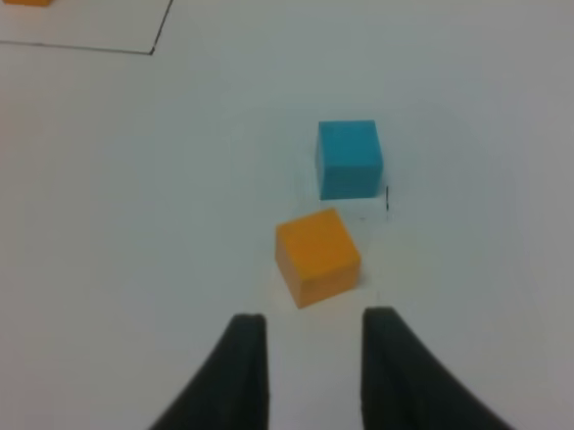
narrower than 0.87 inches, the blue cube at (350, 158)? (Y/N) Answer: N
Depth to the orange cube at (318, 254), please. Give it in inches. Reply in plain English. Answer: Seen from the camera, the orange cube at (318, 254) lies at a depth of 14.5 inches.
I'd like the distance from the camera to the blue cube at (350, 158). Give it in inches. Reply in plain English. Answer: The scene depth at the blue cube at (350, 158) is 16.3 inches.
